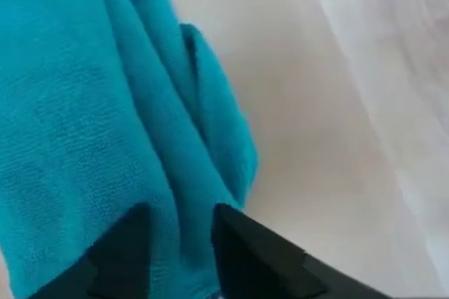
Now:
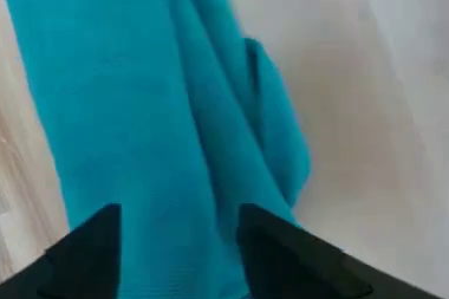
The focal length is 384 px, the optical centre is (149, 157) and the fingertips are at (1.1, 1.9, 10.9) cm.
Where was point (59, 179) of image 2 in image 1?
out of view
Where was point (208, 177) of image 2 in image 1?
[164, 174]
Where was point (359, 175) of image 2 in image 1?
[310, 168]
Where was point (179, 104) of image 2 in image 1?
[119, 94]
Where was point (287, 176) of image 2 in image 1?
[235, 173]
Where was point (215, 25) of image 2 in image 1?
[148, 9]
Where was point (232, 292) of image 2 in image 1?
out of view
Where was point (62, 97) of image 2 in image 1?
out of view
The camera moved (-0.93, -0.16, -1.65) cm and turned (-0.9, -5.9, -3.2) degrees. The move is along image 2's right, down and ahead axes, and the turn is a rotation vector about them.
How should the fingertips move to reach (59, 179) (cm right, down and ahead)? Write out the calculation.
Match in image 1: out of view, so can't triangulate
Estimated depth ≈ 17.2 cm
Right of the camera = (x - centre x) * depth / focal length = (59 - 149) * 17.2 / 384 = -4.0 cm
Down from the camera = (y - centre y) * depth / focal length = (179 - 157) * 17.2 / 384 = 1.0 cm
Offset = (right, down, depth) - fingertips = (-4.0, 1.0, 17.2) - (1.1, 1.9, 10.9) = (-5.1, -0.9, 6.3) cm
Between the fingers? no
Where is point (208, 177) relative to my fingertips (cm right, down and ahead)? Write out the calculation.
Match in image 1: (164, 174)
Lens distortion: small
With the camera's turn undone = (164, 174) rotated by (0.9, 5.9, 3.2) degrees = (203, 170)
Disparity in y = 170 - 177 = -7 px, too small to triangulate
Estimated depth ≈ 14.4 cm
Right of the camera = (x - centre x) * depth / focal length = (208 - 149) * 14.4 / 384 = 2.2 cm
Down from the camera = (y - centre y) * depth / focal length = (177 - 157) * 14.4 / 384 = 0.8 cm
Offset = (right, down, depth) - fingertips = (2.2, 0.8, 14.4) - (1.1, 1.9, 10.9) = (1.1, -1.1, 3.5) cm
Between the fingers? no
